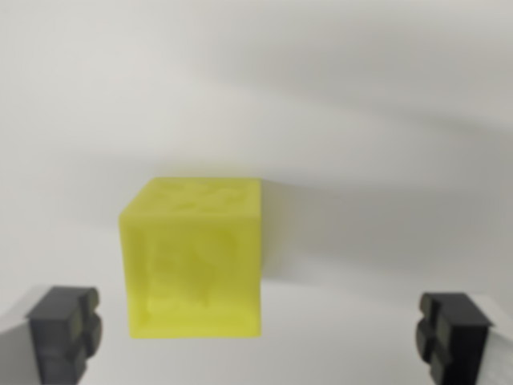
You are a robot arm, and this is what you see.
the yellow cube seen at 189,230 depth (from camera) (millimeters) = 146
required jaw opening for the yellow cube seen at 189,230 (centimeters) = 5
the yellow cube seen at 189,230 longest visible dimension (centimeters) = 7
